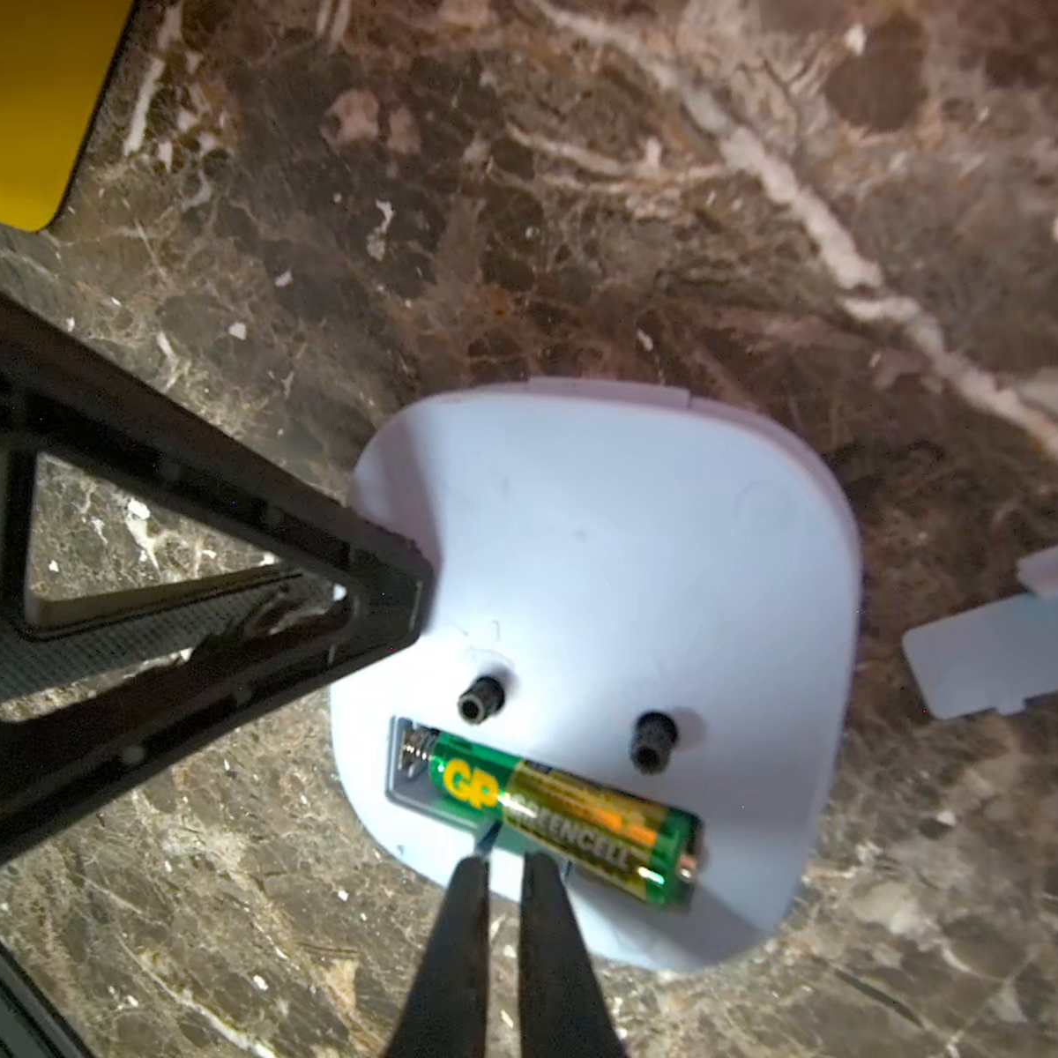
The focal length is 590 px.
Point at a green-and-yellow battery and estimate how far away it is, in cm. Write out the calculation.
Pixel: (631, 839)
Edge pixels: (430, 778), (697, 867)
Span in pixels = sqrt((697 - 430)^2 + (867 - 778)^2) = 281 px
Real span: about 4.7 cm
Depth = focal length * real span / span in pixels = 590 * 4.7 / 281 = 9.9 cm
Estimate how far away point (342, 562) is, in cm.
9.1
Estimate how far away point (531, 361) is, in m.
0.135
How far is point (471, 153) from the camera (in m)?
0.134
